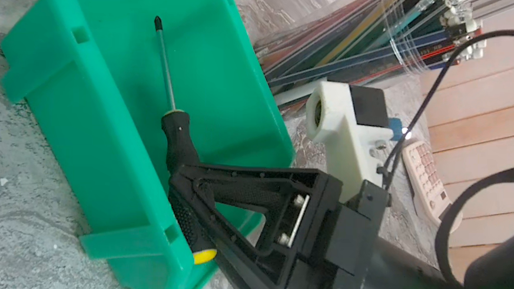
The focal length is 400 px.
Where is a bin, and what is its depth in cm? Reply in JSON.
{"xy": [95, 110], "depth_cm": 18.0}
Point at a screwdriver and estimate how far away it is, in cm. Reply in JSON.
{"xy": [177, 140], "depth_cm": 22.1}
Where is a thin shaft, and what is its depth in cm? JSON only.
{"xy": [165, 66], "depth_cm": 26.6}
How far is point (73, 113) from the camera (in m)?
0.19
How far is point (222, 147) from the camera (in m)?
0.29
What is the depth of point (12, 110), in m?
0.21
